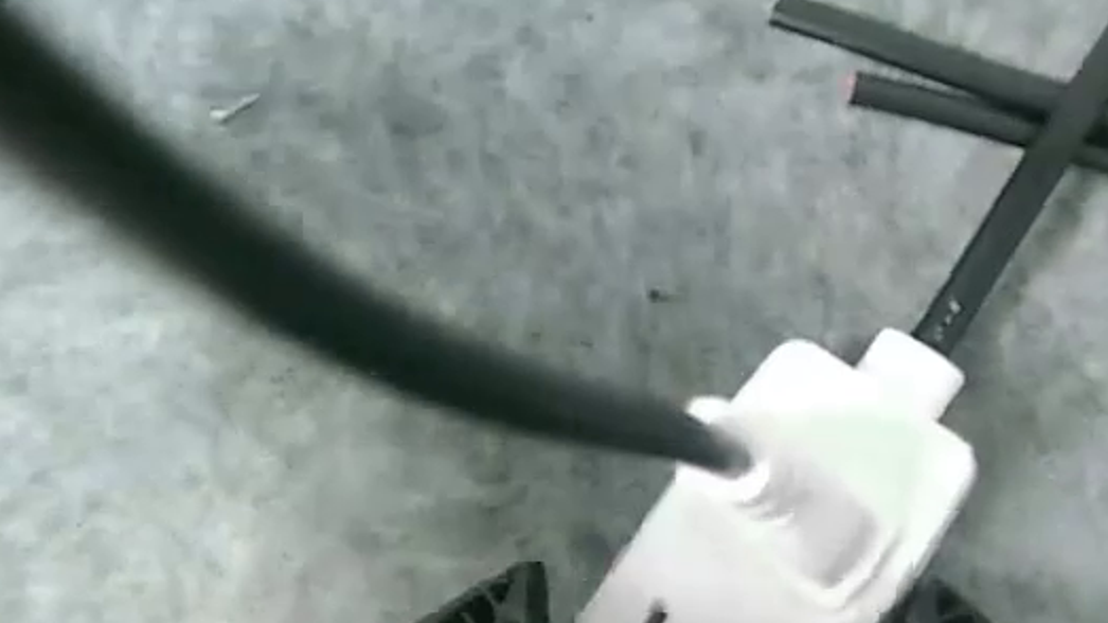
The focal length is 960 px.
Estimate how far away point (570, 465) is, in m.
0.146
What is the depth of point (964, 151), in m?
0.133
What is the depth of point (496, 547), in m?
0.149
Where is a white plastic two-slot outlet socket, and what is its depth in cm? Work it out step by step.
Location: (778, 549)
Edge pixels: (682, 464), (889, 612)
Apparent size = sqrt((889 - 682)**2 + (612 - 464)**2) = 254 px
Real size ~ 3.0 cm
Distance = focal length * real size / apparent size = 960 * 3.0 / 254 = 11.3 cm
